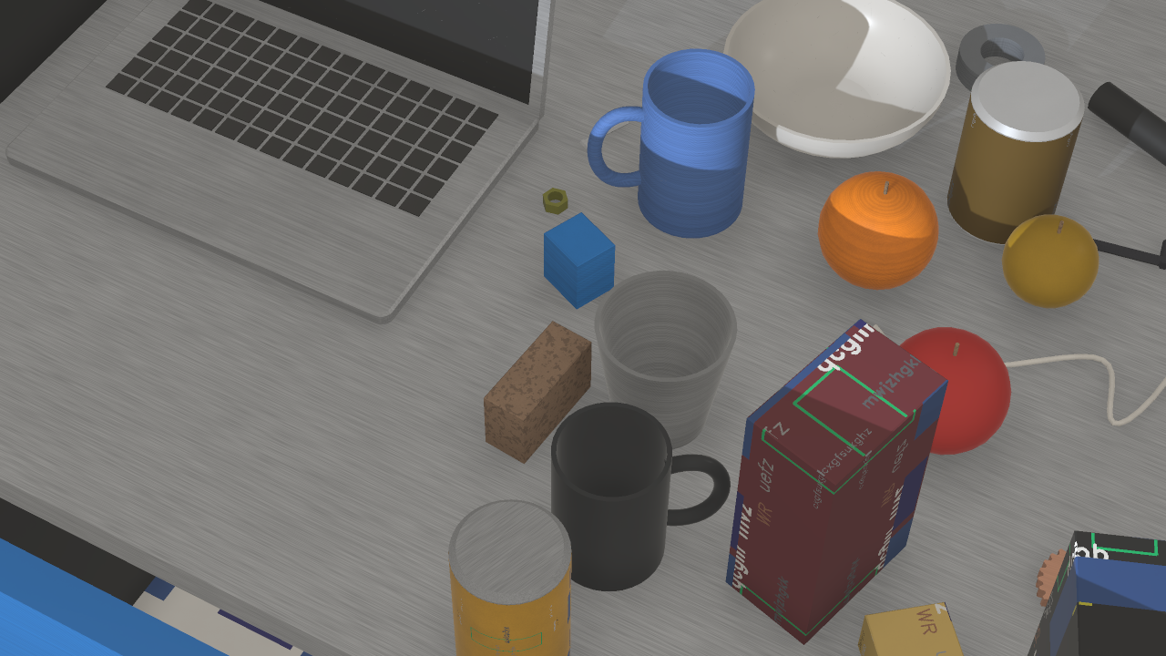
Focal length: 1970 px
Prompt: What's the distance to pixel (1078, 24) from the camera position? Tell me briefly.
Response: About 5 feet from the camera.

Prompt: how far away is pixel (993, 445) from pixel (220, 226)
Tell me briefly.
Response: Estimated: 2 feet.

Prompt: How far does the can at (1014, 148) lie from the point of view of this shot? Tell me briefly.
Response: Roughly 4 feet from the viewpoint.

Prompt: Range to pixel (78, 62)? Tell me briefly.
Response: Around 5 feet.

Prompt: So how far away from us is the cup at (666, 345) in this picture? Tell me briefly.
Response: Looks like 4 feet.

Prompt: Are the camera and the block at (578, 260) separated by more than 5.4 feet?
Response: no

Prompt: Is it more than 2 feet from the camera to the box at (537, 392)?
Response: yes

